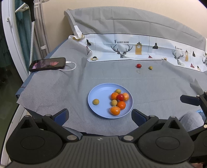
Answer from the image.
The vector from the phone at column 48, row 64 to the loose red tomato at column 138, row 65 has a length of 559 mm.
From the viewpoint of this photo, the loose longan at column 150, row 67 is 619 mm away.
Side to side, the width of the blue plate at column 102, row 90 is about 197 mm.
The z-distance from the camera to the loose red tomato at column 138, row 65 is 625 mm.
Between the phone at column 48, row 64 and the blue plate at column 102, row 90, the greater distance from the camera belongs to the blue plate.
